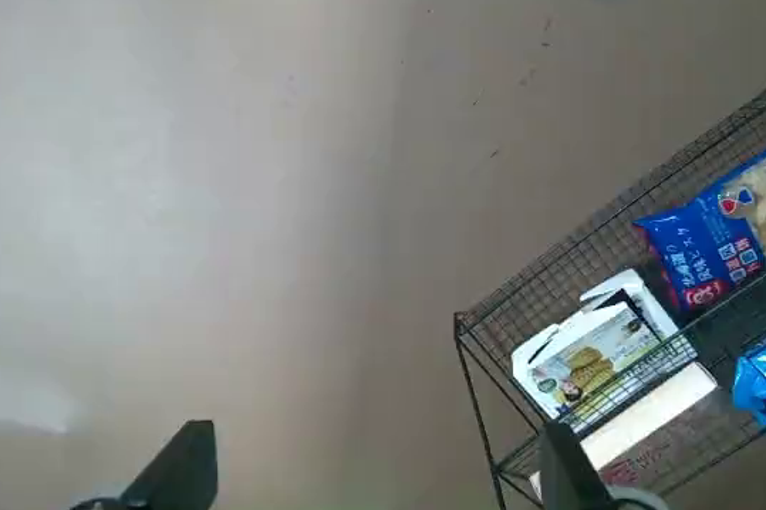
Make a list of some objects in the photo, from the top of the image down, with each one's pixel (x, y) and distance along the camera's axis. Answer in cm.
- white cardboard box: [590, 317], 53.6 cm
- white cardboard box: [694, 382], 39.4 cm

